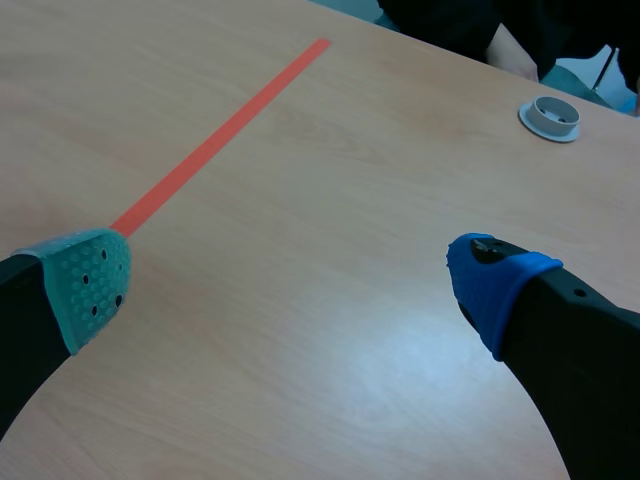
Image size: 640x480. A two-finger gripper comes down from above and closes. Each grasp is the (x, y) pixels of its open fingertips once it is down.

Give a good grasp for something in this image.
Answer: [[521, 104], [579, 135]]

